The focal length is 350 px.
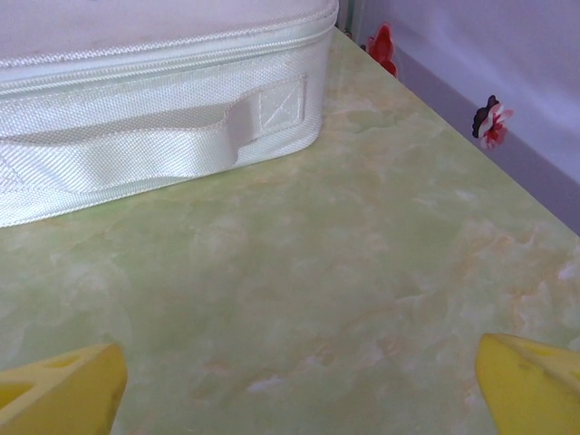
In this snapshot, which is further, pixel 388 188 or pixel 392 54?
pixel 392 54

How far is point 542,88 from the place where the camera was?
0.269 meters

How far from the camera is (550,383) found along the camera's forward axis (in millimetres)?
68

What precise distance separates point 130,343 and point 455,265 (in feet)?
0.577

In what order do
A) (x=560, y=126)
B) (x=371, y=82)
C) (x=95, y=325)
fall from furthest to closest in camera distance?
(x=371, y=82), (x=560, y=126), (x=95, y=325)

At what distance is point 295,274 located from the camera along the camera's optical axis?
7.60 inches

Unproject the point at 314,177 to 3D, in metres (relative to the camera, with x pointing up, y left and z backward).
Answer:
(0.028, -0.015, -0.242)

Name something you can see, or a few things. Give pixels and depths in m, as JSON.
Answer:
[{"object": "white case", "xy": [137, 101], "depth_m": 0.173}]

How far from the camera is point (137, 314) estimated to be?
0.175 metres

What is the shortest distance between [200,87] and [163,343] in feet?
0.422

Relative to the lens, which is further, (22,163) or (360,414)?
(22,163)

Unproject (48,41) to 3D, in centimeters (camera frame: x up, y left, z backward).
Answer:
(8.2, 11.3, -16.1)

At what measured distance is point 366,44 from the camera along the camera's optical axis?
1.490 ft

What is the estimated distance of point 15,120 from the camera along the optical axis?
157 millimetres

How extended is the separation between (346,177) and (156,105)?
12.8cm

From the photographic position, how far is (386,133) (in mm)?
278

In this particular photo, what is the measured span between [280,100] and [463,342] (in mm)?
165

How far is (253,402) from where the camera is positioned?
0.151 metres
